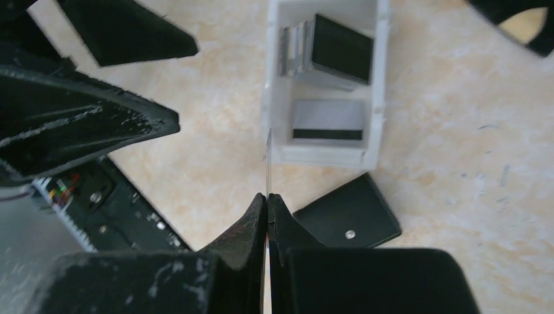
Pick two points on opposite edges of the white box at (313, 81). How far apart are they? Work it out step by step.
Physical size ≈ 11.8 cm
Edge pixels: (264, 79), (384, 85)
Size in pixels = sqrt((384 - 264)^2 + (85 - 79)^2) = 120 px
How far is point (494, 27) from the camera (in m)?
0.31
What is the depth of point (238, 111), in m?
0.39
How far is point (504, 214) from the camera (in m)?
0.30
